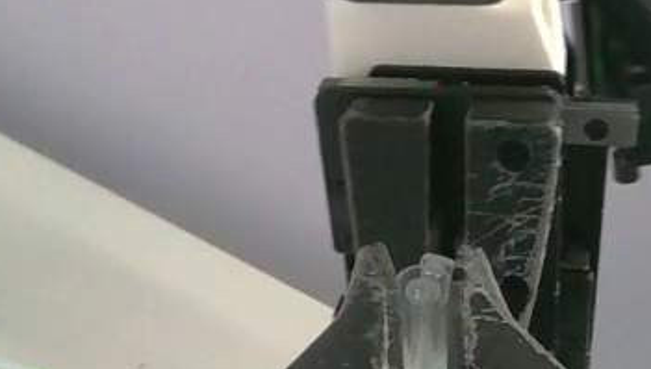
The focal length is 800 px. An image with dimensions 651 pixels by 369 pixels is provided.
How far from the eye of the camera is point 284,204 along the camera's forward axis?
0.747 metres

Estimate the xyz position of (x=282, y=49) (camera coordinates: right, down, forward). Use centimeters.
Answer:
(-3.3, -11.5, 68.9)

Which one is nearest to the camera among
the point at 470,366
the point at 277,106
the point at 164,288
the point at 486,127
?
the point at 470,366

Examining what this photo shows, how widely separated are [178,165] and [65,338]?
25.7 cm

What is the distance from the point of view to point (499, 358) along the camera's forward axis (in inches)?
3.58

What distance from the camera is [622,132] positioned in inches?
7.01

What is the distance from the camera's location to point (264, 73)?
0.701m

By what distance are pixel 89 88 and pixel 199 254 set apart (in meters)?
0.204

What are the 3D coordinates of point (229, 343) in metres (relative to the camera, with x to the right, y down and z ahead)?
(-0.065, 0.113, 0.582)

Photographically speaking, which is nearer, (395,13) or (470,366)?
(470,366)

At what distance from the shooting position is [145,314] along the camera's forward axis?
1.876 feet

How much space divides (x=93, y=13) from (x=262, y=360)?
0.339 metres

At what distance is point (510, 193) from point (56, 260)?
45.8cm

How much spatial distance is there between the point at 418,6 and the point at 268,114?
53.7 cm

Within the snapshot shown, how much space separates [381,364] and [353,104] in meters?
0.113

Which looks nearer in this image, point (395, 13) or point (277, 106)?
point (395, 13)

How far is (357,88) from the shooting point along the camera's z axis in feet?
0.645

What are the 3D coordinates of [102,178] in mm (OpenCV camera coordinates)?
(-202, -5, 778)

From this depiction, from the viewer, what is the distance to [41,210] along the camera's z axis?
0.610m

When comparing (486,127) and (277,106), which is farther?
(277,106)

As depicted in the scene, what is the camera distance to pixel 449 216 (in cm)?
19.7

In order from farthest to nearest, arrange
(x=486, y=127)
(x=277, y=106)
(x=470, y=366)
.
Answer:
(x=277, y=106)
(x=486, y=127)
(x=470, y=366)

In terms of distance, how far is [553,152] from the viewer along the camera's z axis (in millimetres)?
176
